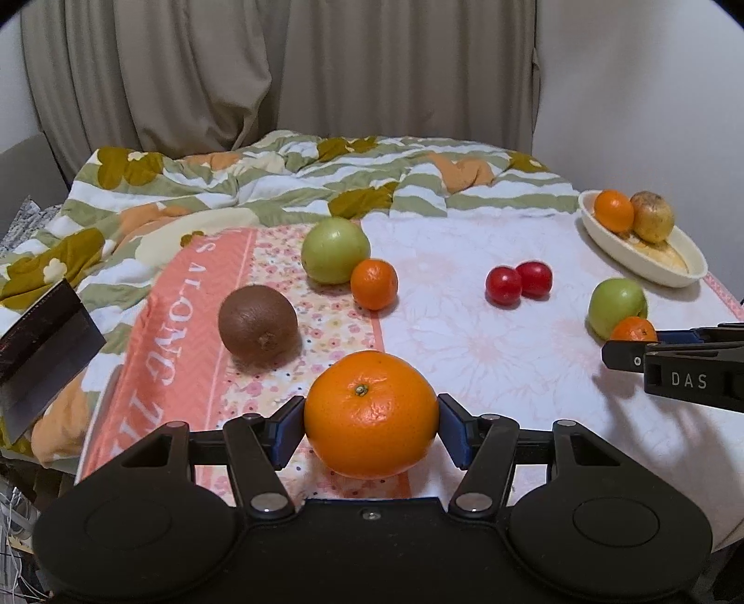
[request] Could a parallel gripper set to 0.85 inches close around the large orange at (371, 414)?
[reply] no
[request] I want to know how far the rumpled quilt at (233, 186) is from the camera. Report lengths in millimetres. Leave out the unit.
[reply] 823
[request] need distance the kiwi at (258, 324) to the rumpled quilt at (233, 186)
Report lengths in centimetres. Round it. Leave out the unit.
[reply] 78
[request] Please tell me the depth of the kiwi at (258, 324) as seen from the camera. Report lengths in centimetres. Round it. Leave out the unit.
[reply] 20
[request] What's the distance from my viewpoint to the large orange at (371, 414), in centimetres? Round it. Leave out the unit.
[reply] 12
